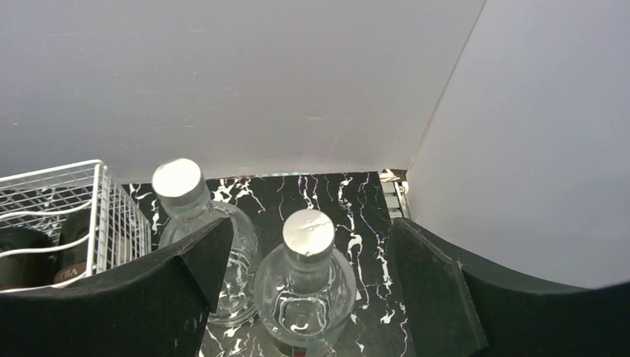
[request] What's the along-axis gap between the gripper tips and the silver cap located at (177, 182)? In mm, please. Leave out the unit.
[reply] 58
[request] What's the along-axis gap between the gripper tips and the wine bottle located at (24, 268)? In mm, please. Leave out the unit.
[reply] 74
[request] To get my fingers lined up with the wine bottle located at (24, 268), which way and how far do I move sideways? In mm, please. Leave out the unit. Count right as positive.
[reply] -313
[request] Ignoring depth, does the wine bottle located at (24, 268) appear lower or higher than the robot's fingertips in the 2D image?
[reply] lower
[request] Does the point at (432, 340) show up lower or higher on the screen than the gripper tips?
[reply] lower
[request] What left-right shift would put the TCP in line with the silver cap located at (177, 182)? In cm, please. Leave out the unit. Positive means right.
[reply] -9
